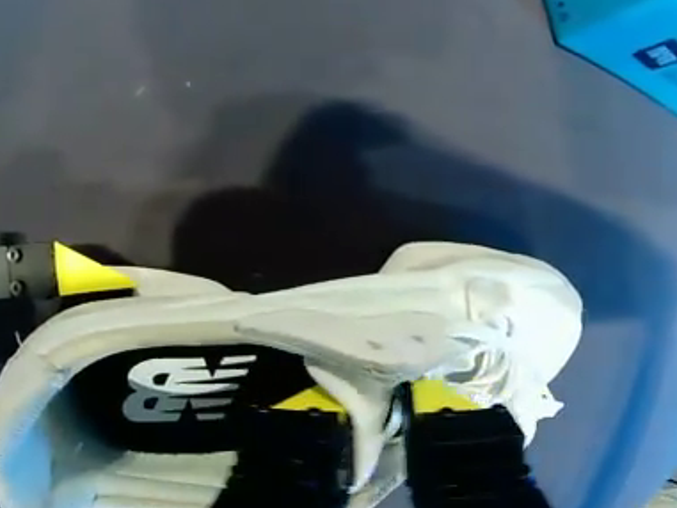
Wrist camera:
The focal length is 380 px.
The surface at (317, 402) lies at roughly 10.0 centimeters from the camera.
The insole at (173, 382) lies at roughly 13.5 centimeters from the camera.
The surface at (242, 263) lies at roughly 18.5 centimeters from the camera.
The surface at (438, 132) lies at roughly 22.0 centimeters from the camera.
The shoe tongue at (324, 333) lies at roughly 9.8 centimeters from the camera.
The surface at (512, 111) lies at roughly 24.0 centimeters from the camera.
